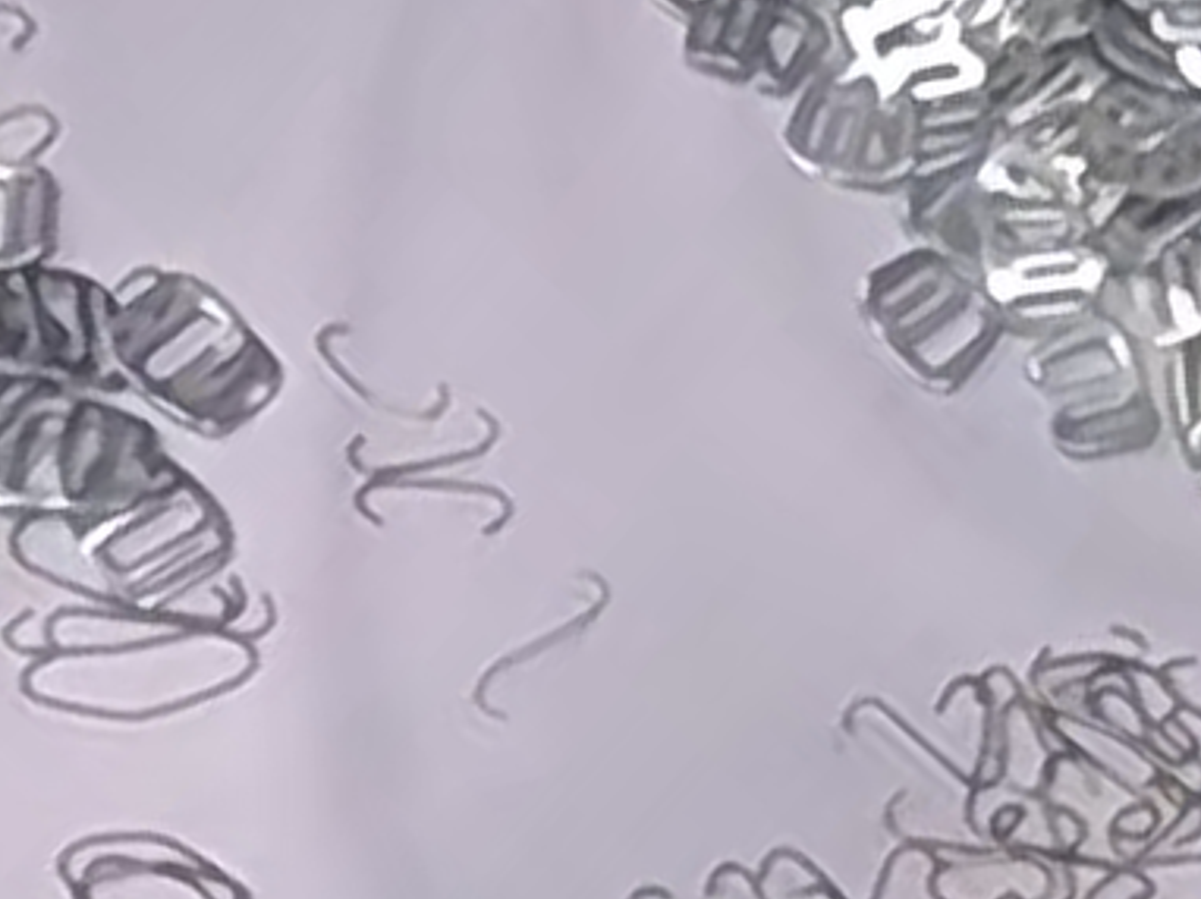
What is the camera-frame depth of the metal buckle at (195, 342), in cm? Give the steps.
Opposite edges: (123, 279), (249, 419)
Actual size across the line of sight ≈ 4.3 cm
Size in the image = √((249 - 123)² + (419 - 279)²) = 188 px
Focal length ≈ 2370 px
Distance = focal length · actual size / size in the image = 2370 · 4.3 / 188 = 54.2 cm
